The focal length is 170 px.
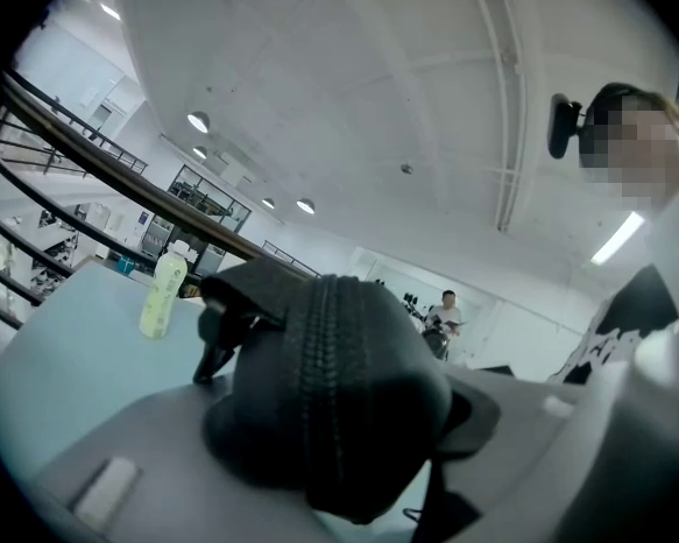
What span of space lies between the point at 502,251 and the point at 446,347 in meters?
2.560

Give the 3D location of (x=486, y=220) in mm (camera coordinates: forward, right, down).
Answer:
(2811, 2957, -1047)

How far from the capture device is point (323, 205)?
579.0cm

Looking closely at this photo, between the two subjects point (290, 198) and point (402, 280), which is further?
point (290, 198)

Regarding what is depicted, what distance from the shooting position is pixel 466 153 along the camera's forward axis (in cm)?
200.0

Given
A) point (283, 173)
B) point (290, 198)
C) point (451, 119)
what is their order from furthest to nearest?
point (290, 198) → point (283, 173) → point (451, 119)

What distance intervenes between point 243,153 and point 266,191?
1.605 m

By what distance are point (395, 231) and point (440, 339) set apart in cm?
305.1

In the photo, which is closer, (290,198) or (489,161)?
(489,161)

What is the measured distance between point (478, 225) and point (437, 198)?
3.332 ft

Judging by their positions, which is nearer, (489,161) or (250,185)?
(489,161)

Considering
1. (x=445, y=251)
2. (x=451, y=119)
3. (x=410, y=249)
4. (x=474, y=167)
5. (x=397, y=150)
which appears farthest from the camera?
(x=410, y=249)

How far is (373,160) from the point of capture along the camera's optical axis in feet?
10.754

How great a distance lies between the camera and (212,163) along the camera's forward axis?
481.9 cm

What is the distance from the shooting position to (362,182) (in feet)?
13.446

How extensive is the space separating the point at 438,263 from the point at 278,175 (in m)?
5.556

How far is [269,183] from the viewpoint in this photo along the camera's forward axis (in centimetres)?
609.5

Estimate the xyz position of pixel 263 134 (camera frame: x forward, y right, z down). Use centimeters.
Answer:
(388.2, -209.7, -367.4)

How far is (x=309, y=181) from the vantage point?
499.1 cm

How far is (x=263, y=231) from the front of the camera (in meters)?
7.303

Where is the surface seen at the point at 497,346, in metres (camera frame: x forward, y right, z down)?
(2.592, 3.175, 1.540)

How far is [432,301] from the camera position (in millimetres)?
4693

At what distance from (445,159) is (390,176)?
1.287 m
